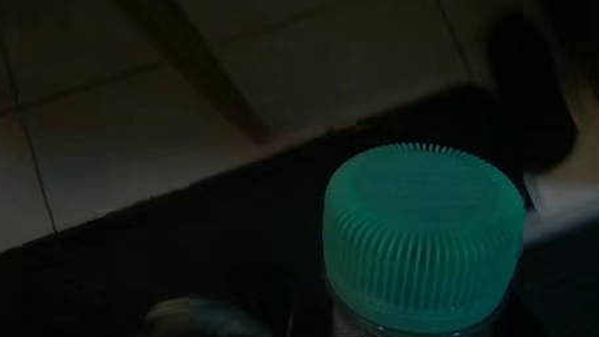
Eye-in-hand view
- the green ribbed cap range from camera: 3in
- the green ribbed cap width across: 1in
